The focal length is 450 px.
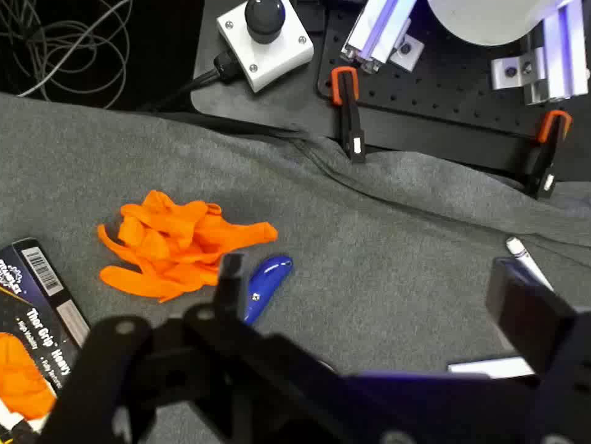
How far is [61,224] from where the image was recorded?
0.503 m

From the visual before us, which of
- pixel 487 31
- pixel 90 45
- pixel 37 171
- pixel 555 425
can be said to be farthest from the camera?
pixel 90 45

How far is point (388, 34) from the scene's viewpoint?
1.569 ft

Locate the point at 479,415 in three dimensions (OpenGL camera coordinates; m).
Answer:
(0.035, -0.036, -0.085)

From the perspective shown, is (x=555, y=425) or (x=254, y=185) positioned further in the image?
(x=254, y=185)

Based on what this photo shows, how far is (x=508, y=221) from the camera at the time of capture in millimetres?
509

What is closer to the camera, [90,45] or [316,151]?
[316,151]

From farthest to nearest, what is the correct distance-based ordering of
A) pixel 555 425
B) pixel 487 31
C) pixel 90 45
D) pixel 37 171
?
pixel 90 45
pixel 37 171
pixel 487 31
pixel 555 425

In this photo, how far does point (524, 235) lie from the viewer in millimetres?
526

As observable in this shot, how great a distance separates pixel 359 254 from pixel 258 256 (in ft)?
0.392

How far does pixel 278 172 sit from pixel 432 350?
283 millimetres

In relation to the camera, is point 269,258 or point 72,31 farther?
point 72,31

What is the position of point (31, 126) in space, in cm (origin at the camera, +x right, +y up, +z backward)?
(-29.2, 10.5, -49.7)

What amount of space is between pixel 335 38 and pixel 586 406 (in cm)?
49.2

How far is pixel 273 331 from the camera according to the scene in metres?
0.529

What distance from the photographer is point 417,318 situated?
0.544m

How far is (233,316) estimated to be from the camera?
116 millimetres

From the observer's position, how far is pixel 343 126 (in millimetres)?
504

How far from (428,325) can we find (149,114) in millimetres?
411

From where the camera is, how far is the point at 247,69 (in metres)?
0.480

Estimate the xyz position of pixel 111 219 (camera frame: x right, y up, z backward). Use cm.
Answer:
(-20.8, 0.3, -50.8)

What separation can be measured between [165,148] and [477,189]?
1.152 ft

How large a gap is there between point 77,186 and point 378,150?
34.4 cm
